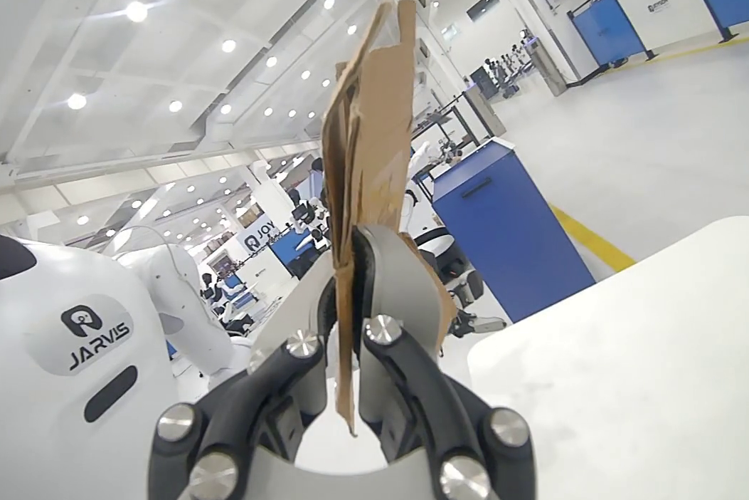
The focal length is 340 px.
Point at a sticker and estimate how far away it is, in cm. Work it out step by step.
Position in the image: (73, 339)
Endpoints: (35, 360), (125, 309)
Span in the image = √((125 − 35)² + (360 − 309)²) = 103 px
Actual span ≈ 9.5 cm
Distance from the camera = focal length × actual span / span in the image = 340 × 9.5 / 103 = 31.4 cm
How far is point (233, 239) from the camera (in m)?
5.79
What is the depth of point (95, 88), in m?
3.84
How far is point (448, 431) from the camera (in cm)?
6.5
